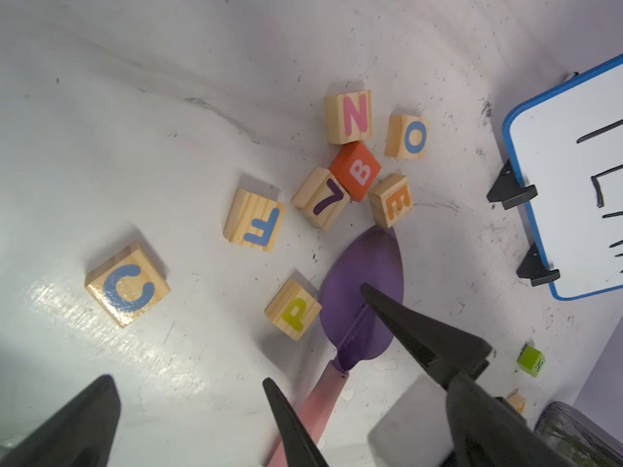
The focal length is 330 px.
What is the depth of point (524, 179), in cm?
32.3
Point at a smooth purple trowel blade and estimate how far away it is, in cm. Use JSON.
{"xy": [370, 260], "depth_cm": 25.5}
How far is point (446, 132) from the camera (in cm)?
28.7
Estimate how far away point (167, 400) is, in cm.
20.8
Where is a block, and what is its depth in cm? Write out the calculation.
Location: (125, 283)
Edge pixels: (108, 260), (145, 311)
Size in the image = sqrt((145 - 108)^2 + (311 - 260)^2) = 63 px
Real size ≈ 3.2 cm
Depth = focal length * real size / size in the image = 330 * 3.2 / 63 = 16.8 cm
